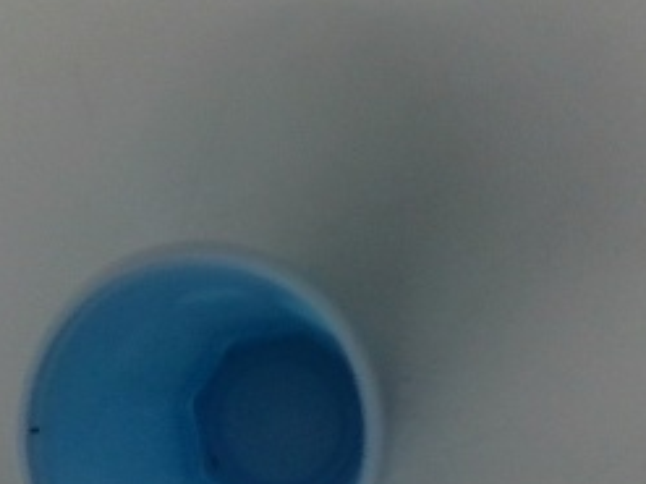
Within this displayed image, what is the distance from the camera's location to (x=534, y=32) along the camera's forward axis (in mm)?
295

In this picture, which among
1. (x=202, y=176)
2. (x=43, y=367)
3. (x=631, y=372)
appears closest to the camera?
(x=43, y=367)

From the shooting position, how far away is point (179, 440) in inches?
11.14

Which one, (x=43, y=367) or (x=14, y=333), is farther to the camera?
(x=14, y=333)

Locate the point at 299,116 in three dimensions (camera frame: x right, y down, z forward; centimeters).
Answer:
(-0.6, -3.2, 30.1)

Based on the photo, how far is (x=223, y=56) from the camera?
0.31m

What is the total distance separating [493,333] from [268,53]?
0.09m

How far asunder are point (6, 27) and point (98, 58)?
28 millimetres

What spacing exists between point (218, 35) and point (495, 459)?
0.420ft

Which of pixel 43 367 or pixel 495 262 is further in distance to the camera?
pixel 495 262

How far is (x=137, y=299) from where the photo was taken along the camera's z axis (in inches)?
9.28

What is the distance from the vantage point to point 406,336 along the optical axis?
0.946 ft

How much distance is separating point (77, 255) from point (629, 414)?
142 millimetres

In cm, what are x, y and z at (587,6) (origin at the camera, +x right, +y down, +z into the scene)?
(6.3, -5.6, 29.4)

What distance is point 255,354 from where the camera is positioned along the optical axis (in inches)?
11.46

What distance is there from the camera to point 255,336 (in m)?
0.29

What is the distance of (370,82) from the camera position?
300 mm

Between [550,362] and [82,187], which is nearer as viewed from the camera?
[550,362]

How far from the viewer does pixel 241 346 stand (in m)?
0.29

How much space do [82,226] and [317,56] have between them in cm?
7.5

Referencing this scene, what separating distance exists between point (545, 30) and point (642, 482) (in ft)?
0.36

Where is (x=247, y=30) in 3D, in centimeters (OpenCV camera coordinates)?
(-2.0, -5.4, 30.7)

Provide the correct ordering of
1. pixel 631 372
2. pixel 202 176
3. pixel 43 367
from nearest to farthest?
pixel 43 367
pixel 631 372
pixel 202 176
